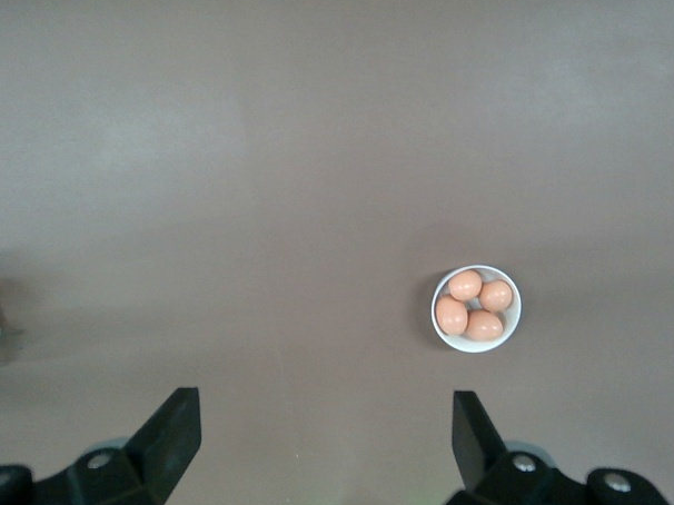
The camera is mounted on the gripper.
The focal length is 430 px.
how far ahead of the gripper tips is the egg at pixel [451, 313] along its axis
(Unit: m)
Approx. 0.396 m

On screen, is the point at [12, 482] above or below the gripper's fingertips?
Below

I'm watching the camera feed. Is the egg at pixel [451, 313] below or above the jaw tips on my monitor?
Above

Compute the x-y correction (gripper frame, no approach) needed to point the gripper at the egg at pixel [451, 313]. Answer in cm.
13.6 cm right; 7.9 cm down

